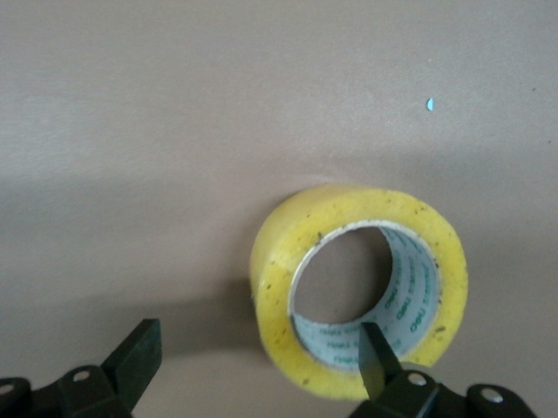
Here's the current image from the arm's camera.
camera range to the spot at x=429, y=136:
20.3 centimetres
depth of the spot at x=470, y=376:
23.6 centimetres
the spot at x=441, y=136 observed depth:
20.4 centimetres
